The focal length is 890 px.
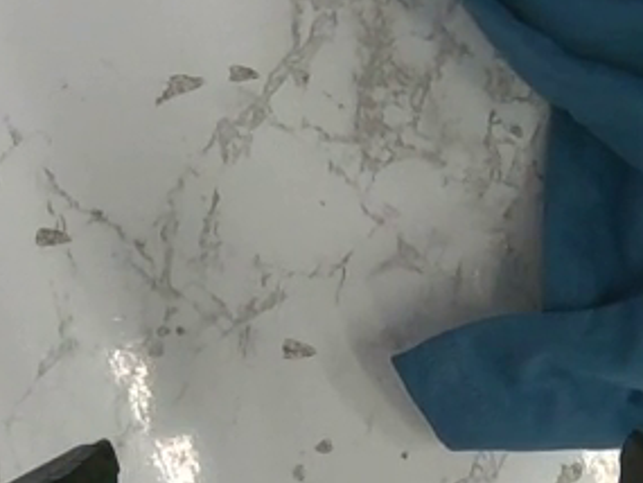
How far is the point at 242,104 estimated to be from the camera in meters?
0.292

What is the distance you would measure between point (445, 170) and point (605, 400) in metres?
0.092

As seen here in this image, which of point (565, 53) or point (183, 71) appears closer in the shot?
point (565, 53)

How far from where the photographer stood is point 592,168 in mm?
286

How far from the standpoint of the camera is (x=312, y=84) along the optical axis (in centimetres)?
29.4

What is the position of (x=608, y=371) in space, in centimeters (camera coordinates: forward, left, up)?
(26.0, -8.7, -3.9)

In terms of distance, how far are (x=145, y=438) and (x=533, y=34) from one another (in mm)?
174

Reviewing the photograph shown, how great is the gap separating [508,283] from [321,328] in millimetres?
65

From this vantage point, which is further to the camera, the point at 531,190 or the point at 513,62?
the point at 531,190

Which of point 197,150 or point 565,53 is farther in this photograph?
point 197,150

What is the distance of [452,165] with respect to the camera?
11.67 inches

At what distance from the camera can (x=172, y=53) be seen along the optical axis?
0.954ft

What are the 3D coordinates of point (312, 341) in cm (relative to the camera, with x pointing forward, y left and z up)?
(29.1, 0.3, -3.3)

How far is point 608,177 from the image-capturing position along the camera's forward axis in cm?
28.3

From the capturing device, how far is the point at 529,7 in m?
0.260

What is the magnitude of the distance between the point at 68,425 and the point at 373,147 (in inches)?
5.25

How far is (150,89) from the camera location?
290 millimetres

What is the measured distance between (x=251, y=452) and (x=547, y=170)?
0.135 m

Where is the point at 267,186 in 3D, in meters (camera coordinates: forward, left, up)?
(0.292, 0.017, 0.017)

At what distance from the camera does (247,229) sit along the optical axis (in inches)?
11.45

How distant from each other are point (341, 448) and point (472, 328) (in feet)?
0.202
